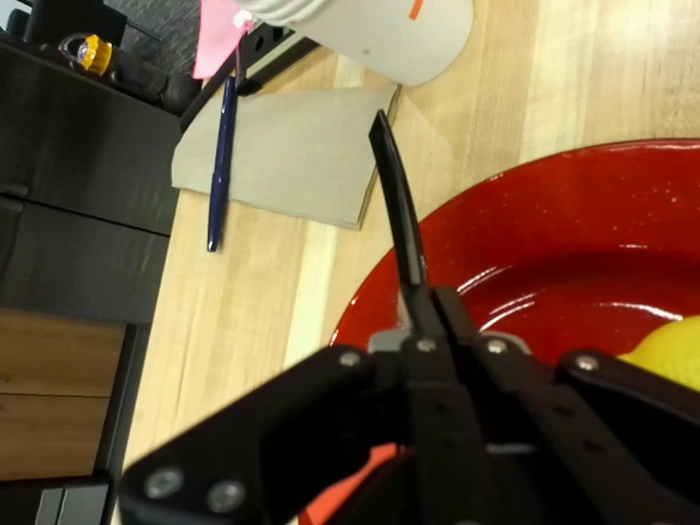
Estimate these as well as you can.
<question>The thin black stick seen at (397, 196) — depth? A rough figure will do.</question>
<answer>19cm.</answer>
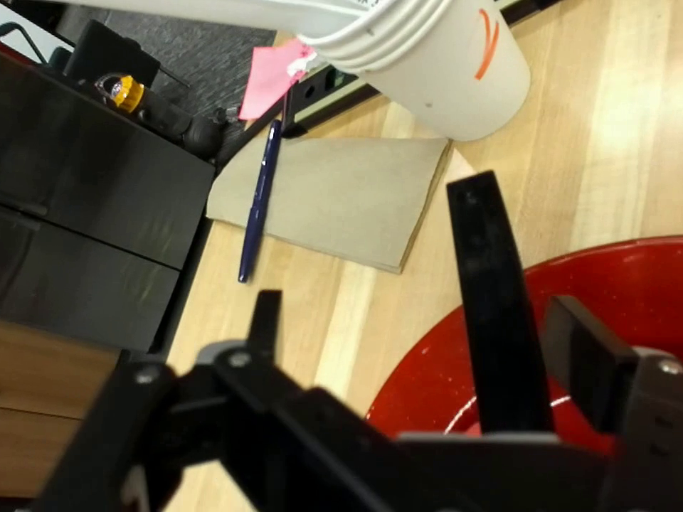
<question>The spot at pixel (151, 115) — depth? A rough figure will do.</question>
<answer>247cm.</answer>
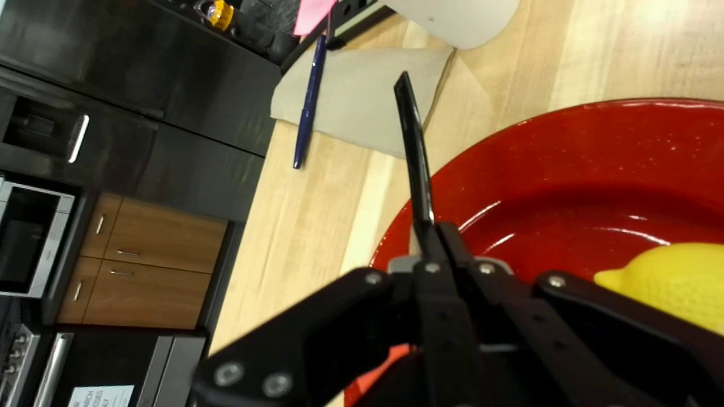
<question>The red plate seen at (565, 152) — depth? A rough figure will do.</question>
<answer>19cm.</answer>
